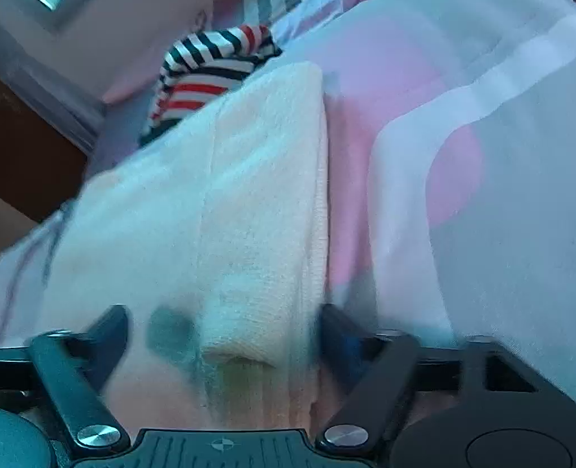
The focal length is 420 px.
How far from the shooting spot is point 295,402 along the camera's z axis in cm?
12.1

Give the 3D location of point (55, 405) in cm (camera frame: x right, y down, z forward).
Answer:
(-3.9, 3.1, 6.1)

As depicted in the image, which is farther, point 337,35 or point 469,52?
point 337,35

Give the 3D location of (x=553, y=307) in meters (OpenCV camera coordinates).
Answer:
(0.083, 0.023, 0.111)

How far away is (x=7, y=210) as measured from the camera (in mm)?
2356

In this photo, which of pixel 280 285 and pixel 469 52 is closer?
pixel 280 285

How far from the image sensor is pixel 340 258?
167 millimetres

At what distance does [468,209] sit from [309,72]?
11.0 cm

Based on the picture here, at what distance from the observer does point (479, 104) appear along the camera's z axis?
0.17 metres

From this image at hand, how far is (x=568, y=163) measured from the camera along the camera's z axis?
128mm

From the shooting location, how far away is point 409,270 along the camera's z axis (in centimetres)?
15.0

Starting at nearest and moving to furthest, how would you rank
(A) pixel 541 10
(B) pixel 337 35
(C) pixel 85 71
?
(A) pixel 541 10 < (B) pixel 337 35 < (C) pixel 85 71

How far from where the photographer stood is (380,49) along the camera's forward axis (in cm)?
22.6

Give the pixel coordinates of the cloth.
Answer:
(217, 218)

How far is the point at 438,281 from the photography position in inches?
5.55

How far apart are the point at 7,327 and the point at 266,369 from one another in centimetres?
38.7

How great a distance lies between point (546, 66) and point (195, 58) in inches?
28.22

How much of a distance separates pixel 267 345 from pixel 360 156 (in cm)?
10.8
